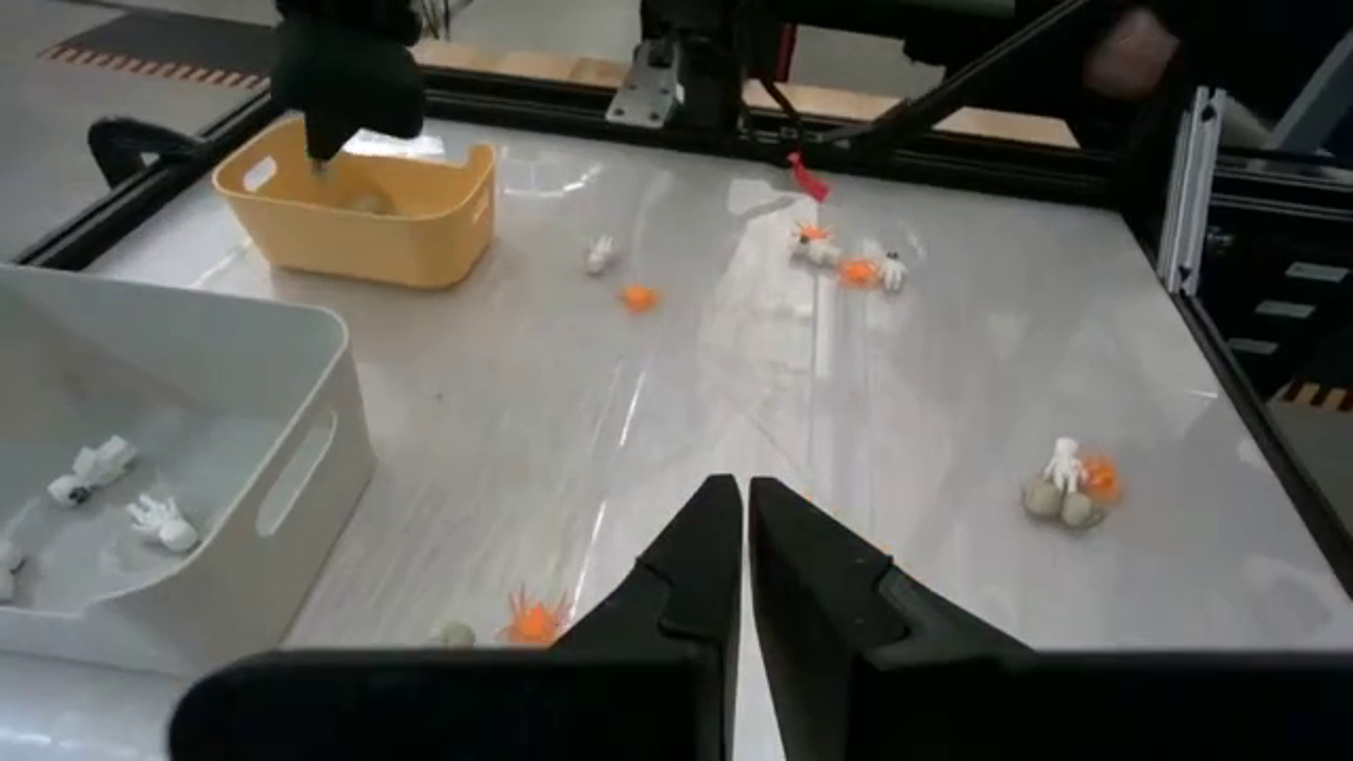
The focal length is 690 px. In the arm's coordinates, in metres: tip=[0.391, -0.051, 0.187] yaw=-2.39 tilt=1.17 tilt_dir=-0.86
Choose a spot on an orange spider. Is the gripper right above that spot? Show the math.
Orange spider: pixel (538, 622)
Going straight down, the gripper lands: below the image
Offset right in the image ~ -0.053 m
Offset up in the image ~ 0.075 m
Image right, in the arm's axes = (cos(yaw), sin(yaw)) = (cos(-2.39), sin(-2.39)) = (-0.731, -0.683)
Image up, in the arm's axes = (-sin(yaw), cos(yaw)) = (0.683, -0.731)
Move = offset right * image right + offset up * image up = -0.053 * (-0.731, -0.683) + 0.075 * (0.683, -0.731) = (0.090, -0.019) m
Goal = tip + move = (0.391, -0.051) + (0.090, -0.019) = (0.481, -0.070) m
Length of the move = sqrt(0.090**2 + (-0.019)**2) = 0.092 m
Lined up (within 0.02 m)? 0.092 >= 0.02, so no
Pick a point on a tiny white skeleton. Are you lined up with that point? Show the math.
Tiny white skeleton: pixel (157, 518)
Going straight down, the gripper lands: below the image
Offset right in the image ~ -0.222 m
Offset up in the image ~ 0.107 m
Image right, in the arm's axes = (cos(yaw), sin(yaw)) = (cos(-2.39), sin(-2.39)) = (-0.731, -0.683)
Image up, in the arm's axes = (-sin(yaw), cos(yaw)) = (0.683, -0.731)
Move = offset right * image right + offset up * image up = -0.222 * (-0.731, -0.683) + 0.107 * (0.683, -0.731) = (0.235, 0.073) m
Goal = tip + move = (0.391, -0.051) + (0.235, 0.073) = (0.626, 0.022) m
Length of the move = sqrt(0.235**2 + 0.073**2) = 0.246 m
Lined up (within 0.02 m)? 0.246 >= 0.02, so no
